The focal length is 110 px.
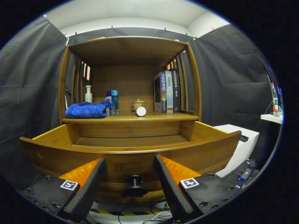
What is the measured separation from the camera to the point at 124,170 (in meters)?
0.135

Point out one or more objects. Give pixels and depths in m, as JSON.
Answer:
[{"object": "folded blue towel", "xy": [87, 110], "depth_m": 0.341}, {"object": "white pump bottle", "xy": [88, 94], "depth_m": 0.538}, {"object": "wooden cabinet", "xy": [127, 94], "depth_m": 0.711}, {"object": "countertop", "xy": [146, 118], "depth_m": 0.371}, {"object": "blue bottle", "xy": [114, 101], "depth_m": 0.584}, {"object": "small lidded ceramic pot", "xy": [138, 103], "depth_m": 0.624}]

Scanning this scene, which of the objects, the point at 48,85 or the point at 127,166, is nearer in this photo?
the point at 127,166

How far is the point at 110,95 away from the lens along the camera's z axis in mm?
596

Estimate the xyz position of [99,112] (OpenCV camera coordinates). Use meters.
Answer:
(-0.177, 0.002, 0.346)

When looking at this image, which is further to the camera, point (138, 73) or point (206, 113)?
point (206, 113)

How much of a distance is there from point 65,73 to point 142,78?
0.515m

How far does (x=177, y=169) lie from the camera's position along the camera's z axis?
105 mm

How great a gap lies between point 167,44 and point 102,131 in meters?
0.611

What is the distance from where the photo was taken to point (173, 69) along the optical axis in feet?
1.802

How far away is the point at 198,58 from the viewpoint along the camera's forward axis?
3.975 feet

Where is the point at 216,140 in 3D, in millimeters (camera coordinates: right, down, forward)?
(137, 60, 172)

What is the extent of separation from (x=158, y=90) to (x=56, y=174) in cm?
60.9

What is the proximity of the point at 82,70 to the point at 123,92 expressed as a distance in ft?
1.082

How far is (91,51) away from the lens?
1.363 feet

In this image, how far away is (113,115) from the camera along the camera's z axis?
18.50 inches

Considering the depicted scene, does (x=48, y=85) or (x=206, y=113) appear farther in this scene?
(x=206, y=113)

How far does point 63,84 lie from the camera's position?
0.313 meters
